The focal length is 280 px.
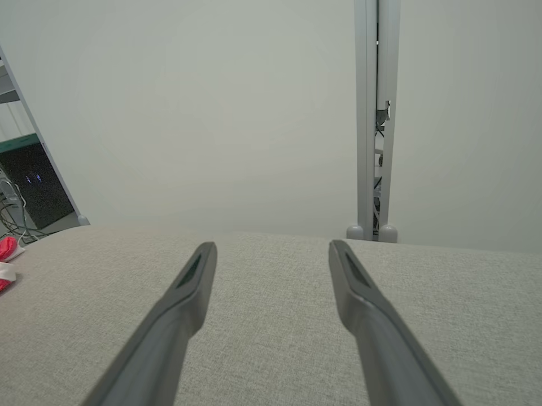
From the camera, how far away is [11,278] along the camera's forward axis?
36.5cm

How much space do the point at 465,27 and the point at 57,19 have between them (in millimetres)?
896

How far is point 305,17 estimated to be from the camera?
519 millimetres

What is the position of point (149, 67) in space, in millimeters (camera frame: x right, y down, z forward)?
(-283, -315, 667)

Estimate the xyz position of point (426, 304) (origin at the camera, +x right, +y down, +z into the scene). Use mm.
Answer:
(136, 89, 235)

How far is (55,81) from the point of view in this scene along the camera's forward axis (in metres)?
0.786

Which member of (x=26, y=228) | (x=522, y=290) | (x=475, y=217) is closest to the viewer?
(x=522, y=290)

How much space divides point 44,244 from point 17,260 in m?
0.060

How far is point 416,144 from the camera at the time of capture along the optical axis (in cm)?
54.0

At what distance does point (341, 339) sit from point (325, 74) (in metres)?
0.486

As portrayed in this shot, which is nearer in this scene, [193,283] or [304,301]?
[193,283]

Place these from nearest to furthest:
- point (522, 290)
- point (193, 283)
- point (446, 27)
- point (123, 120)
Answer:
point (193, 283) < point (522, 290) < point (446, 27) < point (123, 120)

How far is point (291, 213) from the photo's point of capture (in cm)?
69.0

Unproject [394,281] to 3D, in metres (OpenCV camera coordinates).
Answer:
(0.123, 0.077, 0.270)

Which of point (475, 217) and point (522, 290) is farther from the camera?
point (475, 217)

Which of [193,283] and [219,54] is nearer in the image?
[193,283]

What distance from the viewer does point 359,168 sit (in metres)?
0.592

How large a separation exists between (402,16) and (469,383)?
1.740 feet

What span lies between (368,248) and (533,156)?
1.242 feet

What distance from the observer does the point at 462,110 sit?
491 millimetres

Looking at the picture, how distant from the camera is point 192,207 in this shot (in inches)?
31.41

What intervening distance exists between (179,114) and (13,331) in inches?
21.49

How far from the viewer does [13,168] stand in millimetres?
1360
